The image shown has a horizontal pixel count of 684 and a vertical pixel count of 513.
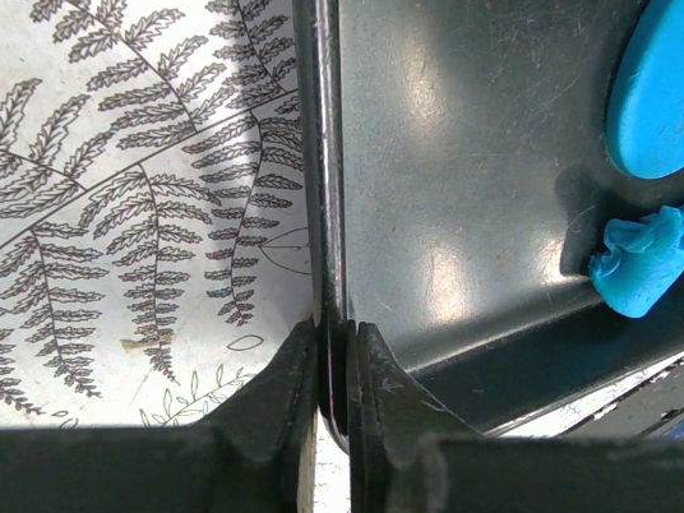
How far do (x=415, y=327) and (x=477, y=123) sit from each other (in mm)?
63

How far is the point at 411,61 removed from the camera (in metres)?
0.124

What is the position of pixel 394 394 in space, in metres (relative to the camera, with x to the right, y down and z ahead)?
(0.009, 0.023, 0.091)

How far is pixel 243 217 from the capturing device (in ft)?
0.413

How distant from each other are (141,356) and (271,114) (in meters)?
0.065

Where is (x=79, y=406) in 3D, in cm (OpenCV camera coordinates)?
(-6.3, 3.6, 13.0)

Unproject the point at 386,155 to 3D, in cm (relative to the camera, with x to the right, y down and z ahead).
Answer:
(1.1, -2.5, 13.3)

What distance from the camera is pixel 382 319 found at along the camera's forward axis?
0.522 ft

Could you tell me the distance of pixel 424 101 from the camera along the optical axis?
13.1 cm

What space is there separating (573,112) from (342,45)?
0.077 metres

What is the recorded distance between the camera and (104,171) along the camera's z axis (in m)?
0.108

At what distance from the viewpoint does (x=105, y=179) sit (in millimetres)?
109

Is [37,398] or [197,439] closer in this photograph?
[197,439]

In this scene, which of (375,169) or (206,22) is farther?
(375,169)

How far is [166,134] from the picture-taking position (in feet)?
0.361

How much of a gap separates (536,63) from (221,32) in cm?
8.1

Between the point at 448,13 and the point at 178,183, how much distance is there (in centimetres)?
7.1

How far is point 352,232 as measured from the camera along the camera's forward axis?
0.140 meters

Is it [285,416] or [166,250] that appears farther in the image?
[166,250]

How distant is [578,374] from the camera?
186mm

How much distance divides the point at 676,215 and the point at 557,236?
4.4 cm

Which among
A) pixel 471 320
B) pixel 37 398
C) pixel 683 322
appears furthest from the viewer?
pixel 683 322

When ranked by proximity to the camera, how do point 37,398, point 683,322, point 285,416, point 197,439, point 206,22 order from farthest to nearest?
1. point 683,322
2. point 37,398
3. point 206,22
4. point 285,416
5. point 197,439
